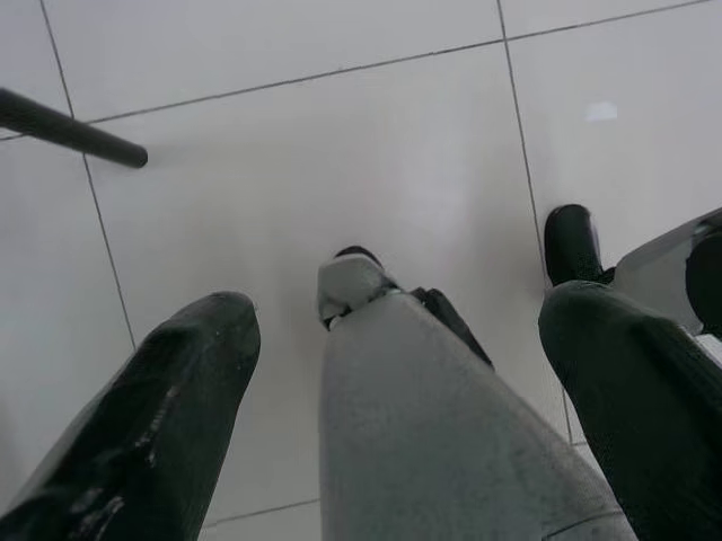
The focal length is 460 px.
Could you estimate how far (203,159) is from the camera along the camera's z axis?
59.1 centimetres

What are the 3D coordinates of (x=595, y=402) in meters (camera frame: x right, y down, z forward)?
(0.042, 0.024, 0.085)

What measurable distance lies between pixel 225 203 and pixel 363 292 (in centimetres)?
36.1

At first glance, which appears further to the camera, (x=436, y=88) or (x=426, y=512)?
(x=436, y=88)

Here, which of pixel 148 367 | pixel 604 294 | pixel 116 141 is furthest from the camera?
pixel 116 141

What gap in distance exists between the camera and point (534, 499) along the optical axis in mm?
99

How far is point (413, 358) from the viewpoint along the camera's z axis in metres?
0.16

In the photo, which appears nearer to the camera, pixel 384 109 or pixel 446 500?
pixel 446 500

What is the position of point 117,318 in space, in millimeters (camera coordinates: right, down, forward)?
(-332, 61, 613)

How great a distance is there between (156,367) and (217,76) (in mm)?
611

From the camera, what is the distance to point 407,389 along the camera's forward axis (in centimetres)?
14.6

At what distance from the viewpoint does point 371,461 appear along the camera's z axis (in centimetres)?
12.6

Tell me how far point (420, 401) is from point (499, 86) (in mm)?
562

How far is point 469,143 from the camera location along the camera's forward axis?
0.60 m

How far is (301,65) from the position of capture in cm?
59.2

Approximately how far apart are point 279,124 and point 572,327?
566 mm

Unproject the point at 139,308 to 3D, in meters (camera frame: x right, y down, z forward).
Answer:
(-0.302, 0.047, 0.610)

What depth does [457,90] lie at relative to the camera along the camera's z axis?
0.60 meters

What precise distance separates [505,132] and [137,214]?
19.47 inches

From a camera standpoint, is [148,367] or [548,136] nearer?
[148,367]

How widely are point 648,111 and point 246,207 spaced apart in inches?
21.33

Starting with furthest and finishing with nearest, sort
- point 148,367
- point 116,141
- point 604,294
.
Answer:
point 116,141 → point 604,294 → point 148,367

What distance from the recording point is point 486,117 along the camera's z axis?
23.64 inches
